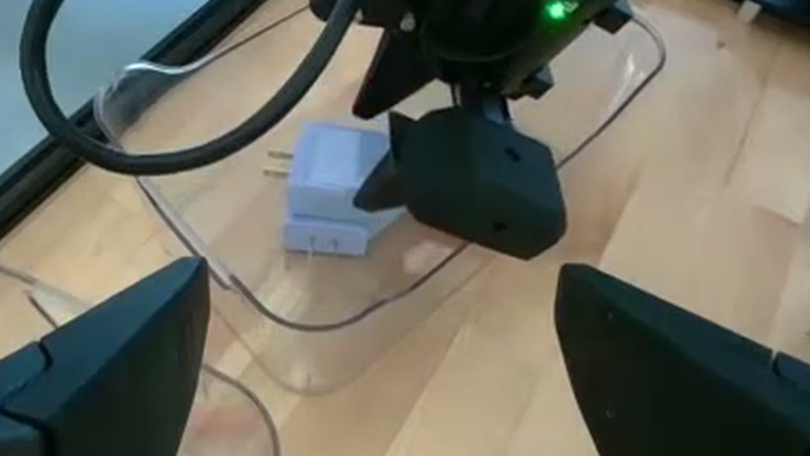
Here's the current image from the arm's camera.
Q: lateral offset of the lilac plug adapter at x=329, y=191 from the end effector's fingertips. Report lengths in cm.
0.4 cm left
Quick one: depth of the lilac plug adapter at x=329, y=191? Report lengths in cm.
~35.6 cm
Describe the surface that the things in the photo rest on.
They rest on a light-coloured wooden surface.
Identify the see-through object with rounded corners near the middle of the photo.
It is a clear plastic bin or tray.
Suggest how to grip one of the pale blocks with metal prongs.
Hold its sides, avoiding the prongs.
